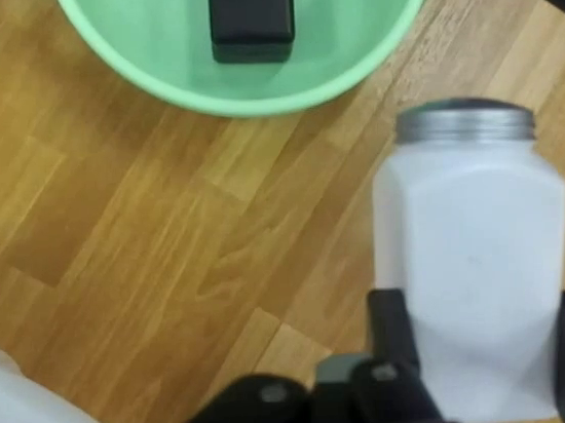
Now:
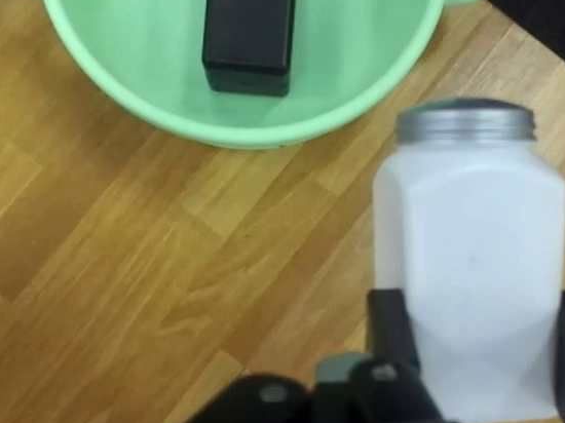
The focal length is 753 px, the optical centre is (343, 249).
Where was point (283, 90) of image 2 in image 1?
[285, 56]
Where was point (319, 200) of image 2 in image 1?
[331, 157]
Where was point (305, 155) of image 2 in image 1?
[312, 116]
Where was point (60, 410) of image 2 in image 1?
[116, 380]
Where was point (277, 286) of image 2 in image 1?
[302, 242]
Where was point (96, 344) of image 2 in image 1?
[141, 316]
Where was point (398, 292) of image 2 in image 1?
on the gripper
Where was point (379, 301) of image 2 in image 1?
on the gripper
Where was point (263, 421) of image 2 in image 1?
on the gripper
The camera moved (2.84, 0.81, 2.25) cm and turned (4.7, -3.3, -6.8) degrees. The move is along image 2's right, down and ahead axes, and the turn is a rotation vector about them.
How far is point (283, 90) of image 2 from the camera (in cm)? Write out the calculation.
Match in image 1: (285, 56)
Lens distortion: small
Without the rotation = (285, 56) rotated by (-4.7, 3.3, 6.8) degrees = (348, 118)
Parallax in x = 348 - 283 = 65 px
Pixels from centre = 348 - 343 = 5 px
Depth = (focal length · move right - pixels from centre · move ahead) / parallax = (753 · 2.84 - 5 · 2.25) / 65 = (2138.52 - 11.25) / 65 = 2127.27 / 65 = 32.7 cm
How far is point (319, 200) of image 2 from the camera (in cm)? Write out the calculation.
Match in image 1: (331, 157)
Lens distortion: small
Without the rotation = (331, 157) rotated by (-4.7, 3.3, 6.8) degrees = (382, 221)
Parallax in x = 382 - 319 = 63 px
Pixels from centre = 382 - 343 = 39 px
Depth = (focal length · move right - pixels from centre · move ahead) / parallax = (753 · 2.84 - 39 · 2.25) / 63 = (2138.52 - 87.75) / 63 = 2050.77 / 63 = 32.6 cm
